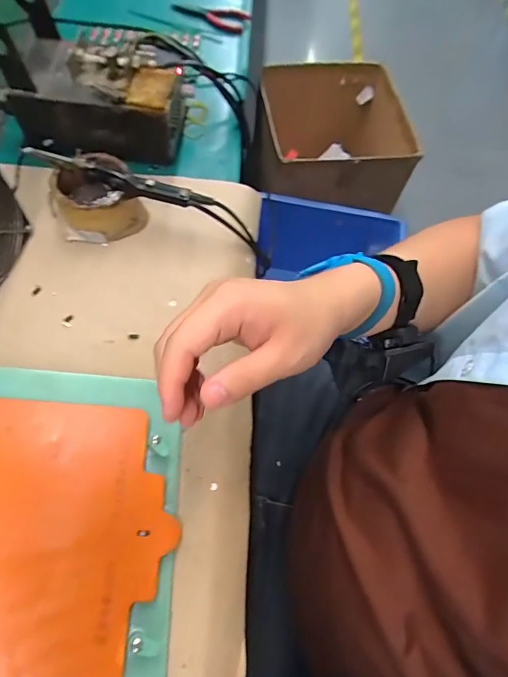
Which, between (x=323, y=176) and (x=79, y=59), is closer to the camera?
(x=79, y=59)

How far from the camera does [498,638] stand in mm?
194

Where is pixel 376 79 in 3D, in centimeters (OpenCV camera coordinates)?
(37.9, -80.4, 130.8)

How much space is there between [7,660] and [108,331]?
26.3 centimetres

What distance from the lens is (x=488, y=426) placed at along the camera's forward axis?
0.824 feet

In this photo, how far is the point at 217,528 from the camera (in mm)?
318

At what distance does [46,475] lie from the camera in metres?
0.286

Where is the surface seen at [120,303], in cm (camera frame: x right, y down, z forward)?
(-13.8, -3.5, 40.2)

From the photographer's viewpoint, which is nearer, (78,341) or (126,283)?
(78,341)

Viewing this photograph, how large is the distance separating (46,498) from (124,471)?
58mm

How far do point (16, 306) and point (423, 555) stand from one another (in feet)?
1.362

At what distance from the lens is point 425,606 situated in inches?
9.42

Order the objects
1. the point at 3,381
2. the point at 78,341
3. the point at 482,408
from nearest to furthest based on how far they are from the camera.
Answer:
the point at 482,408 → the point at 3,381 → the point at 78,341

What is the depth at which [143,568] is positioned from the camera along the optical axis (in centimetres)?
27.6

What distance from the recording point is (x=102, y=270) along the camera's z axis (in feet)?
1.374

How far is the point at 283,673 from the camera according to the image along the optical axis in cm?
40.3

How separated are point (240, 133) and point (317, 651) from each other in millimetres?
615

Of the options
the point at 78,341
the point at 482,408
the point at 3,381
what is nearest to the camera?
the point at 482,408

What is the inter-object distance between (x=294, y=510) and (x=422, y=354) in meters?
0.222

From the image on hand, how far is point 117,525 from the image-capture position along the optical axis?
0.937ft

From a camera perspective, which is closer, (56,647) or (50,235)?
(56,647)

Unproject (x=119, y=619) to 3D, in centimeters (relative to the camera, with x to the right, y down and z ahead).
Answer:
(-9.5, 19.8, 25.8)

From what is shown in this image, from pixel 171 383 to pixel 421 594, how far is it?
0.209 m
